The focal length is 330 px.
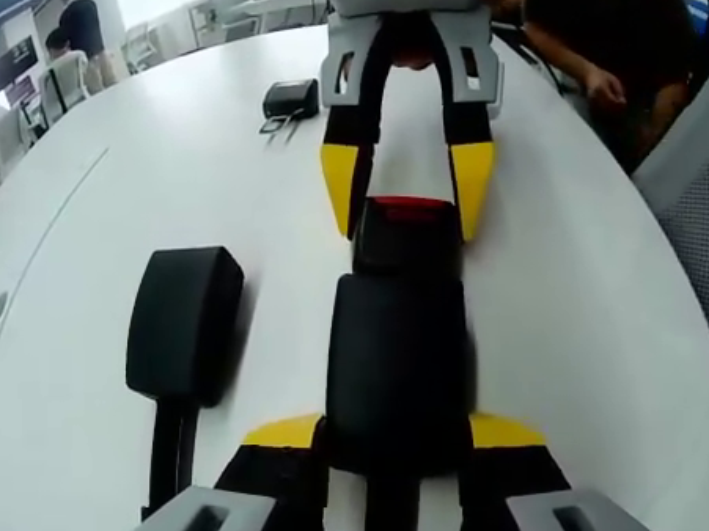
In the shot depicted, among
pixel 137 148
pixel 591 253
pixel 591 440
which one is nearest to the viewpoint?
pixel 591 440

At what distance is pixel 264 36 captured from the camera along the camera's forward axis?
0.55 m

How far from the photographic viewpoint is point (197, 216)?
0.21 metres

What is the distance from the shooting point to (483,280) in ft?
0.51

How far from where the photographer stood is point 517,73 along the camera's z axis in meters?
0.32

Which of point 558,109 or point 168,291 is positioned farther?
point 558,109

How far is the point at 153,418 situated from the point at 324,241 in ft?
0.43

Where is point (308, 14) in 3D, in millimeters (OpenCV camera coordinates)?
(-389, -1833, 1933)

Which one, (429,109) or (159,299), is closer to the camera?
(159,299)

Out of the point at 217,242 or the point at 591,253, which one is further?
the point at 217,242

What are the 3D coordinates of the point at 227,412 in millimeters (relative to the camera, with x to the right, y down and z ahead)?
(-57, 64, 129)

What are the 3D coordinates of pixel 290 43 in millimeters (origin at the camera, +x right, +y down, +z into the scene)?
(-122, -381, 476)

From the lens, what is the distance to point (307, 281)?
166 mm

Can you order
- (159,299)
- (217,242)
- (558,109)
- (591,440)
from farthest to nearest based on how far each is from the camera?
(558,109), (217,242), (159,299), (591,440)

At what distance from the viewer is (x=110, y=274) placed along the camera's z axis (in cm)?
18.7

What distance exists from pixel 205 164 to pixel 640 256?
12.86 inches

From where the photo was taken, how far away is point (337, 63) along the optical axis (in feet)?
0.53

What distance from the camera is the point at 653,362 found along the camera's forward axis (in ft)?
0.37

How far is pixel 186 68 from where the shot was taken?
0.49 m

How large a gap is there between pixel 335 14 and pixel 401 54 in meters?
0.05

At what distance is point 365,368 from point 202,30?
496.5cm

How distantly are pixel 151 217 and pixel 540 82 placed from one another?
42.2cm

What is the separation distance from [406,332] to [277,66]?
42.1 centimetres
